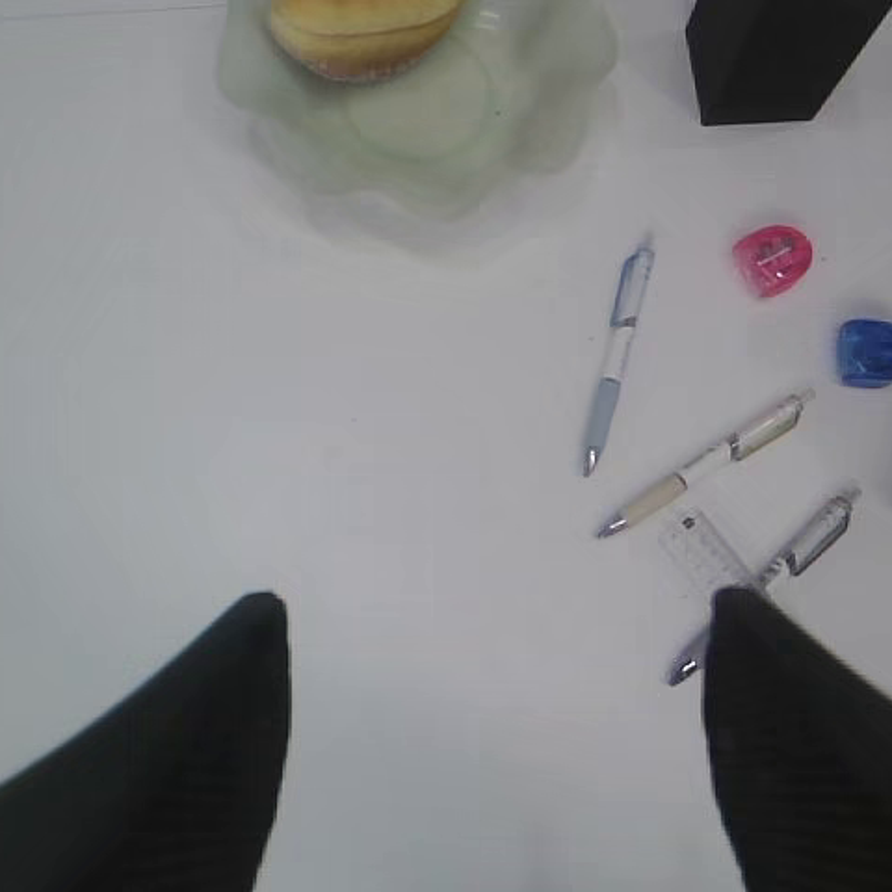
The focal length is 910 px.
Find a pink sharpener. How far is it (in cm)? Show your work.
Location: (773, 255)
Edges: (743, 274), (808, 242)
Size in the image = sqrt((808 - 743)**2 + (274 - 242)**2) = 72 px
Actual size ~ 4.0 cm
Distance from the camera = focal length * actual size / size in the image = 910 * 4.0 / 72 = 50.6 cm
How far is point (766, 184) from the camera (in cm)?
55.2
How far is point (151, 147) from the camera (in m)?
0.53
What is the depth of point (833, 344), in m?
0.53
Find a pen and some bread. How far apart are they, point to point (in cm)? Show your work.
Pen: at (783, 419), depth ~ 50.3 cm
Bread: at (361, 41), depth ~ 50.1 cm
Offset in the image plane ~ 30.9 cm
Depth offset = 50.3 - 50.1 = 0.2 cm
Distance = sqrt(offset in the image plane**2 + depth offset**2) = sqrt(30.9**2 + 0.2**2) = 30.9 cm
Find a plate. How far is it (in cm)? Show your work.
Location: (493, 110)
Edges: (244, 107), (590, 107)
Size in the image = 590 - 244 = 346 px
Actual size ~ 18.9 cm
Distance from the camera = focal length * actual size / size in the image = 910 * 18.9 / 346 = 49.7 cm
